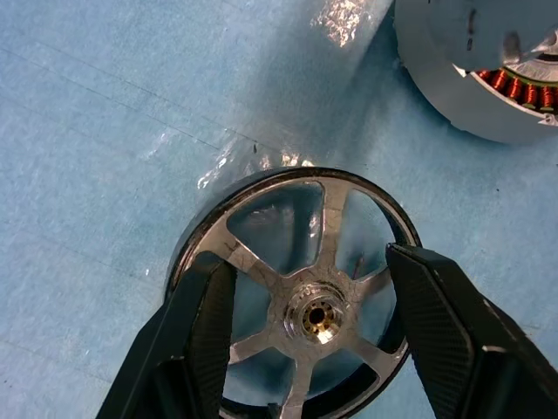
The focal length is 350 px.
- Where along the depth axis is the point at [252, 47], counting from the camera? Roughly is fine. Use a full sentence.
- The point at [252, 47] is at a depth of 0.13 metres.
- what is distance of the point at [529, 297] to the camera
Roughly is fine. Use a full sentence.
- The distance from the camera to the point at [529, 297] comes out to 0.15 metres.
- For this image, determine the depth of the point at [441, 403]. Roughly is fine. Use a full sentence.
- From the viewpoint of this photo, the point at [441, 403] is 0.07 metres away.
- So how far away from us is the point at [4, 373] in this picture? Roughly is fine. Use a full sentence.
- The estimated depth of the point at [4, 373] from the camera is 0.12 metres.
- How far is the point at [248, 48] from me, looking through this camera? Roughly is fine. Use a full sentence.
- The picture puts the point at [248, 48] at a depth of 0.13 metres.
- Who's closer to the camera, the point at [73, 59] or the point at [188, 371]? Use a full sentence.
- Out of the point at [73, 59] and the point at [188, 371], closest to the camera is the point at [188, 371].
